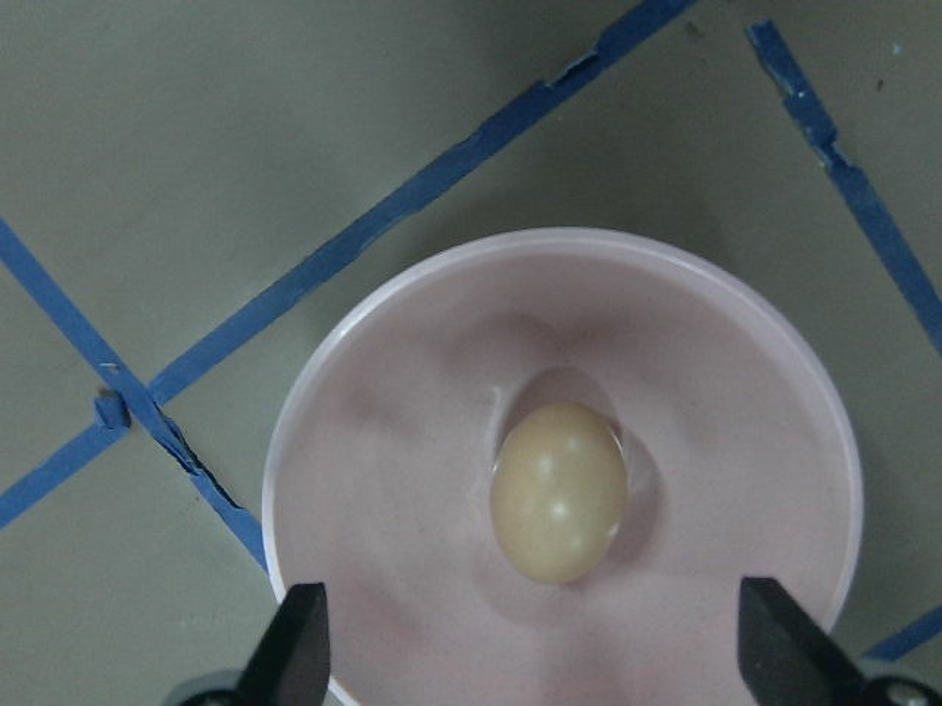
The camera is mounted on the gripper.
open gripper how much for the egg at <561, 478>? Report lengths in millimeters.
43 mm
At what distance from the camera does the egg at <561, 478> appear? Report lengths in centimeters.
20.7 cm
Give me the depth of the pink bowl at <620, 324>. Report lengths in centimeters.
20.9 cm
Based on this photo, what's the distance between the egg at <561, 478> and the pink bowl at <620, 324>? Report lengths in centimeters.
5.0 cm
